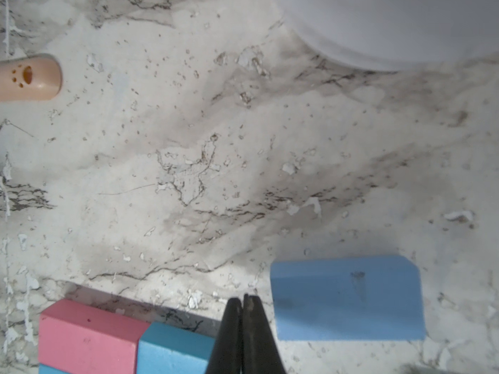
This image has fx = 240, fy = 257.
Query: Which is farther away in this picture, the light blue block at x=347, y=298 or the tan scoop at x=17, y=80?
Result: That would be the tan scoop.
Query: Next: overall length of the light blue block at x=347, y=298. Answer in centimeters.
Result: Roughly 5.9 cm.
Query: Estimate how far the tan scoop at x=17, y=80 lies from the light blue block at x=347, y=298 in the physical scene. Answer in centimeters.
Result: Estimated: 19.5 cm.
